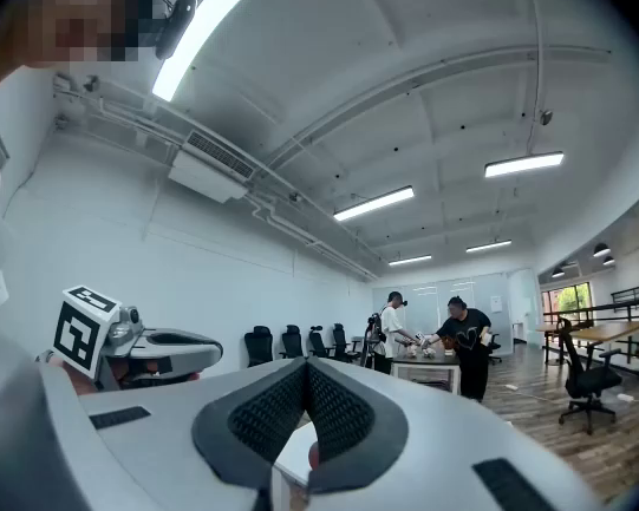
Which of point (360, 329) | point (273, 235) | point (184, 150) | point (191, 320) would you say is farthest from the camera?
point (360, 329)

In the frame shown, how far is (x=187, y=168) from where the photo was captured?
1663 millimetres

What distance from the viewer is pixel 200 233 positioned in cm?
219.7

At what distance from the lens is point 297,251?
3.702 meters

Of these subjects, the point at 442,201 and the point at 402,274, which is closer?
the point at 442,201

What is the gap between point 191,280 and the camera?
198.9 cm

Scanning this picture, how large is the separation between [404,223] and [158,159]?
5.145 metres

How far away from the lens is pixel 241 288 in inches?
100.15

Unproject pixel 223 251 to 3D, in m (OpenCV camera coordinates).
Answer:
(-1.412, -0.062, 2.442)

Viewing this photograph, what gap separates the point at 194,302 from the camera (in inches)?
76.55

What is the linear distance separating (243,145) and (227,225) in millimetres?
1209

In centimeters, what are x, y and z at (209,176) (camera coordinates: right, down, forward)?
(-130.6, -97.0, 184.8)

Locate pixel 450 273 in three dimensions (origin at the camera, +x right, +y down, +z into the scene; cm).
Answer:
(397.5, 49.6, 477.5)

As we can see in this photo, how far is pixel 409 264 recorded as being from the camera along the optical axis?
5620mm

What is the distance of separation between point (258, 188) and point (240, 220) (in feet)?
2.106

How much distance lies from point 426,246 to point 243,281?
5491 millimetres

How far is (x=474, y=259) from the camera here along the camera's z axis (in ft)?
14.559

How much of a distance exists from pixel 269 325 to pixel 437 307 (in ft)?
15.697

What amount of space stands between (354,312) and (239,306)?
3622 millimetres

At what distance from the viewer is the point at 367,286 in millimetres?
6168

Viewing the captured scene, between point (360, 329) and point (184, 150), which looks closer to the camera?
point (184, 150)

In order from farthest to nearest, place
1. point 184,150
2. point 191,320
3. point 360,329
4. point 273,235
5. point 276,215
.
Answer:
point 360,329
point 273,235
point 276,215
point 191,320
point 184,150
